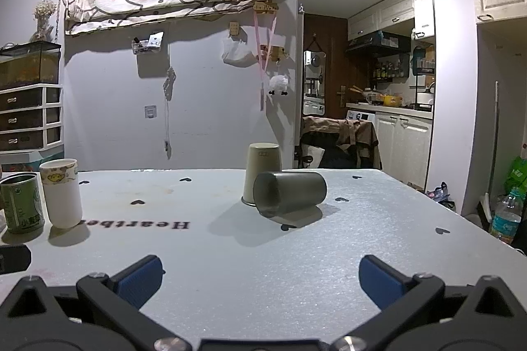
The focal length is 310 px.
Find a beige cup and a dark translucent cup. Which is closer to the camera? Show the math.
Beige cup: at (262, 164), depth ≈ 52.7 cm
Dark translucent cup: at (290, 193), depth ≈ 47.3 cm
Depths: 47.3 < 52.7
Answer: dark translucent cup
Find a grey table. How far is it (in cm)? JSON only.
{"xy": [401, 225], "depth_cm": 45.6}
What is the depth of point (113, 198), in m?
0.54
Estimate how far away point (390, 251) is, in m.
0.38
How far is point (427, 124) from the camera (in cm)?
187.6
